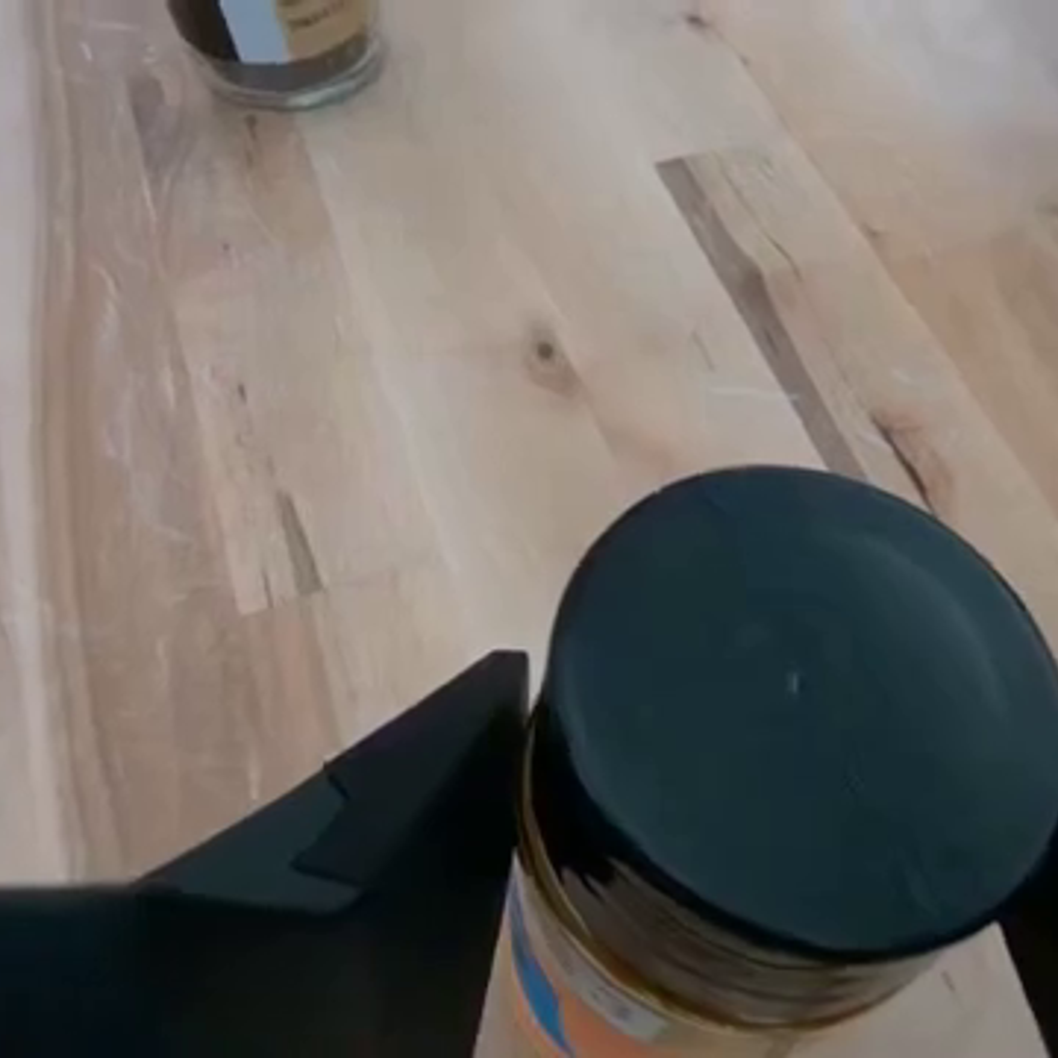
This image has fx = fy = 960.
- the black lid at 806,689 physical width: 4.2cm
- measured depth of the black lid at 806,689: 7.5cm
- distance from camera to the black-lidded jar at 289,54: 26.3cm
